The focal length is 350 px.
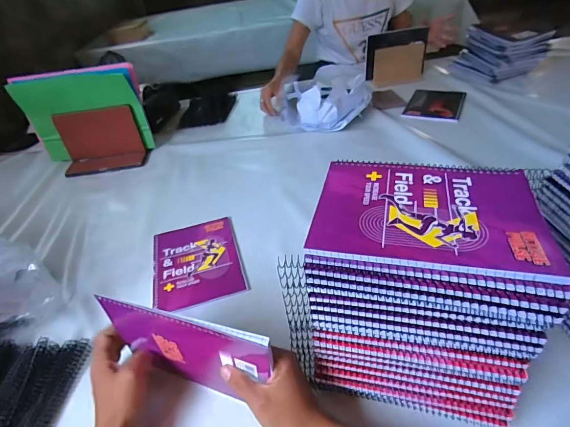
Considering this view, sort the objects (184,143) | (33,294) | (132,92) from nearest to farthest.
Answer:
(33,294) → (132,92) → (184,143)

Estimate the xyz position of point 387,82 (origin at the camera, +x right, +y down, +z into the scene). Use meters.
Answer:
(0.342, -0.438, 1.156)

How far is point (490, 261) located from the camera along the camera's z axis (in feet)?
0.878

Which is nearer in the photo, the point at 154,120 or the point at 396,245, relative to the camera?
the point at 396,245

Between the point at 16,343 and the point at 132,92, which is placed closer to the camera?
the point at 16,343

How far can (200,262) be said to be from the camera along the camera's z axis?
0.602 meters

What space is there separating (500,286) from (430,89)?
997 millimetres

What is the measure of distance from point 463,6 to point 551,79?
1.421 m

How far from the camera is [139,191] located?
0.840 m

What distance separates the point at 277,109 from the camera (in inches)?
41.54

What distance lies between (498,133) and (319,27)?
808 millimetres

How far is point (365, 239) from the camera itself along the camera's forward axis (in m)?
0.302

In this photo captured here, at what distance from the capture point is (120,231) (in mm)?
728

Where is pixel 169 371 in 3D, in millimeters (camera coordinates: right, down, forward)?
(-146, 199, 437)

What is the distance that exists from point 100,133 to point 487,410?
3.199 ft

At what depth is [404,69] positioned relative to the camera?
1147mm

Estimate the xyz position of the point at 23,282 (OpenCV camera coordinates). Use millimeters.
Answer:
(-352, 93, 467)

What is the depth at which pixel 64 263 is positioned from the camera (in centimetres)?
64.7

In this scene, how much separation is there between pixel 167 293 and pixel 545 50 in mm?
1373

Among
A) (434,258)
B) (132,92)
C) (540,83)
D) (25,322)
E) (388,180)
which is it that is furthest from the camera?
(540,83)

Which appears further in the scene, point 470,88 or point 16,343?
point 470,88

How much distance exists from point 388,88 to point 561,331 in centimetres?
91.5

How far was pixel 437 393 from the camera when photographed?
0.354m
